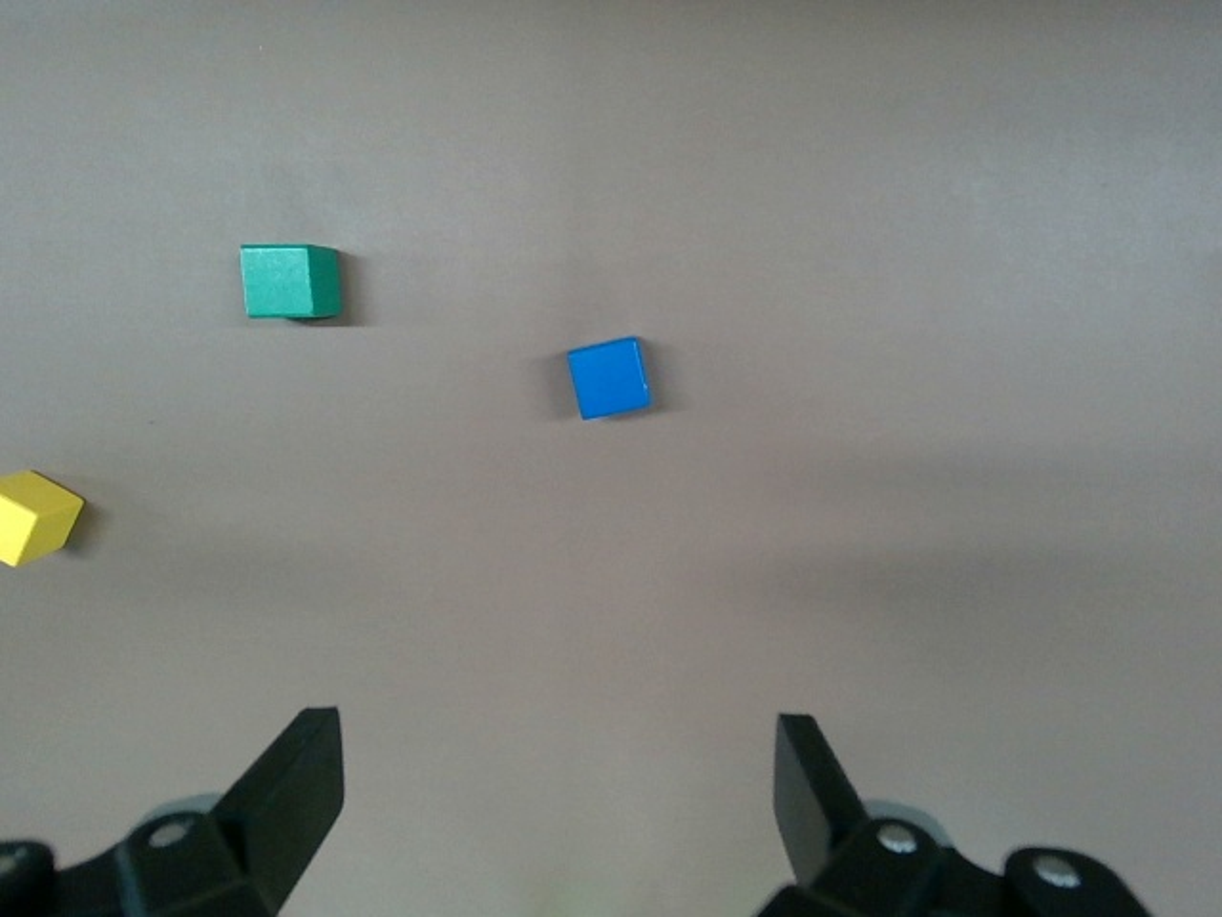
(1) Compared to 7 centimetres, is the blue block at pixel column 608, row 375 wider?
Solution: Nope
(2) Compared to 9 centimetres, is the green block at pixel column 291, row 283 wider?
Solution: Nope
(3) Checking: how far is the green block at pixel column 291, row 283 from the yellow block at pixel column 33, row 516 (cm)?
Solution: I'd say 27.6 centimetres.
